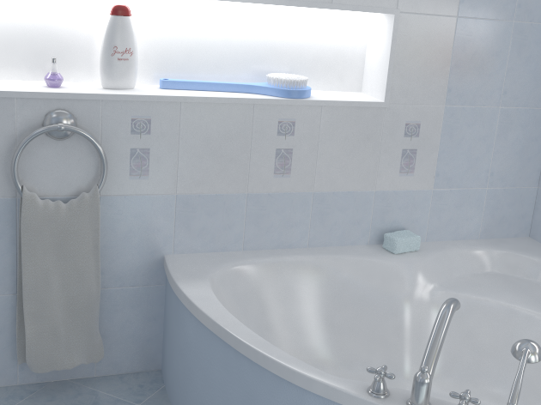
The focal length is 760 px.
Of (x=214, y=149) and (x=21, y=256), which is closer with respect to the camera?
(x=21, y=256)

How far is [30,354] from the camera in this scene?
253 centimetres

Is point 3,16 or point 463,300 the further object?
point 463,300

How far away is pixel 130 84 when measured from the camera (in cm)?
255

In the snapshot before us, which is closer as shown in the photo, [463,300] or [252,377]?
[252,377]

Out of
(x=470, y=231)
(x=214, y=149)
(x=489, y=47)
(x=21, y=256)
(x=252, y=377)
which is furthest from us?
(x=470, y=231)

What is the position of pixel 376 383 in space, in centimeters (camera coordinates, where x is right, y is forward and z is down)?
(26, 189, 45)

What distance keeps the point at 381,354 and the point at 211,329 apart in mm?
783

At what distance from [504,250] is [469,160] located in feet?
1.29

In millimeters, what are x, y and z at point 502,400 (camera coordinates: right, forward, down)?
(818, 2667, 697)

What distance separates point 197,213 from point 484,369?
117cm

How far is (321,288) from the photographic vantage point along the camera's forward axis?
9.10 ft

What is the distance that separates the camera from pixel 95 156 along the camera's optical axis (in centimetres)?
250

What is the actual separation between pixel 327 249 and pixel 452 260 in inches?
19.7

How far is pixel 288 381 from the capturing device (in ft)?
6.65

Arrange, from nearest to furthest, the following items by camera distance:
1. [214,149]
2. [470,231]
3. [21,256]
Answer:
[21,256], [214,149], [470,231]

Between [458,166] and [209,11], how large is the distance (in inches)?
44.4

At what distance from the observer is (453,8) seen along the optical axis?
8.98ft

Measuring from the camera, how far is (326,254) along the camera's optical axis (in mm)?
2806

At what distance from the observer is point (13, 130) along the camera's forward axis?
2392 millimetres

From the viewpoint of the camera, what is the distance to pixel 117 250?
2.62 m

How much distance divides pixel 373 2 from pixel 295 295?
3.54ft

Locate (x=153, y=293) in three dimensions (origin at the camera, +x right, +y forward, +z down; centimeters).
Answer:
(-41, 271, 32)
